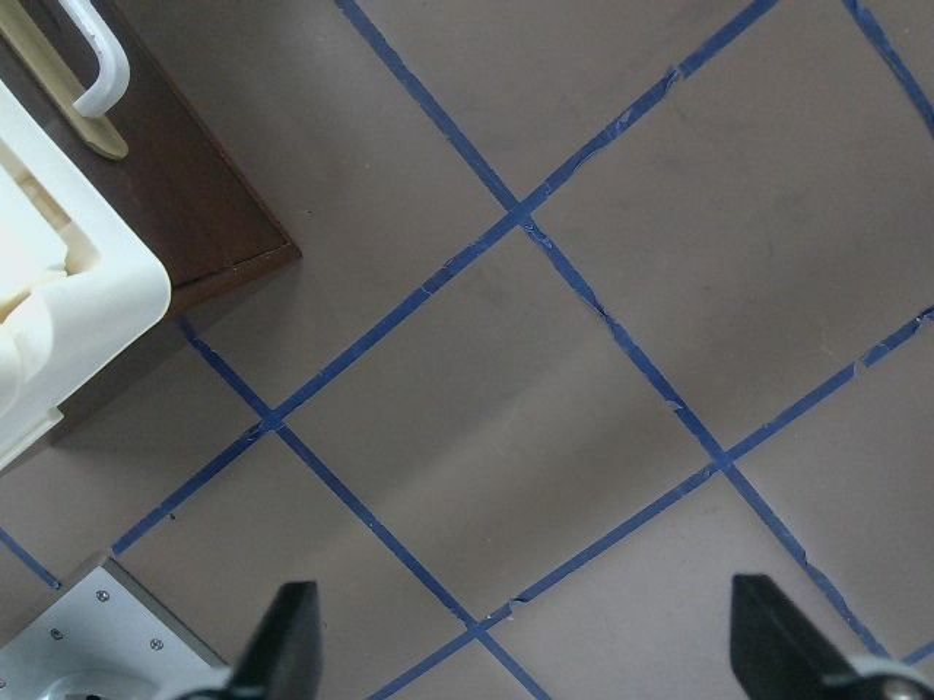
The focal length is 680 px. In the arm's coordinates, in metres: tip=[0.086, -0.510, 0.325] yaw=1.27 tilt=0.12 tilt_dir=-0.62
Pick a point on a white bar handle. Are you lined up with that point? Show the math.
White bar handle: at (108, 88)
Going straight down, the gripper lands at: (508, 332)
Error right in the image: about -0.175 m
Error up in the image: about 0.145 m
Image right, in the arm's axes = (cos(yaw), sin(yaw)) = (cos(1.27), sin(1.27)) = (0.296, 0.955)
Image up, in the arm's axes = (-sin(yaw), cos(yaw)) = (-0.955, 0.296)
Move = error right * image right + error up * image up = -0.175 * (0.296, 0.955) + 0.145 * (-0.955, 0.296) = (-0.190, -0.124) m
Goal = tip + move = (0.086, -0.510) + (-0.190, -0.124) = (-0.104, -0.634) m
Distance to move = sqrt((-0.190)^2 + (-0.124)^2) = 0.227 m
Lined up (within 0.02 m)? 0.227 >= 0.02, so no
